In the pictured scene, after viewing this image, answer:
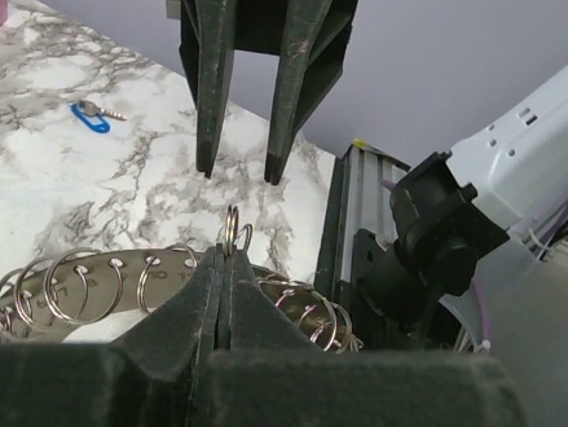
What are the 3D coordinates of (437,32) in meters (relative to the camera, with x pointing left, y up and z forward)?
(-0.189, 0.223, 0.631)

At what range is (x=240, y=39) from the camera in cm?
21.1

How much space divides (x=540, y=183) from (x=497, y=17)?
326mm

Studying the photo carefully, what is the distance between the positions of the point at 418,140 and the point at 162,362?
68.9 cm

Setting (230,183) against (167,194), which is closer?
(167,194)

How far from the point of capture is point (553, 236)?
2.364 feet

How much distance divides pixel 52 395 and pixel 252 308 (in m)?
0.069

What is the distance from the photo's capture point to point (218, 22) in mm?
155

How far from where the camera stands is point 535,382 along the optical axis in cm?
51.4

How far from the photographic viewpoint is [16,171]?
40.0 centimetres

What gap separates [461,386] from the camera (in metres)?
0.033

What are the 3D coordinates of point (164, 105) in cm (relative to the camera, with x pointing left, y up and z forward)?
(13.9, 12.6, 58.1)

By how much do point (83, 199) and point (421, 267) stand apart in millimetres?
282

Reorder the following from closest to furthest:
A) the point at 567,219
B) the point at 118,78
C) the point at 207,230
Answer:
the point at 207,230
the point at 118,78
the point at 567,219

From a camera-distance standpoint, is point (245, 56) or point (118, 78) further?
point (245, 56)

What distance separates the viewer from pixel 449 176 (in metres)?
0.403

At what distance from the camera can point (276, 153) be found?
158 mm

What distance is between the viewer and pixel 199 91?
0.515ft

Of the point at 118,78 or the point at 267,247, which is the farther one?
the point at 118,78

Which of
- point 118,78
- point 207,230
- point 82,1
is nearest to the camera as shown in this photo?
point 207,230

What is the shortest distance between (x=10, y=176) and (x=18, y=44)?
0.742 feet

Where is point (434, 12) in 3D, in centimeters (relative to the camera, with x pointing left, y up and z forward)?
(-18.1, 24.4, 61.8)

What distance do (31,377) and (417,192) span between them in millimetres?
406
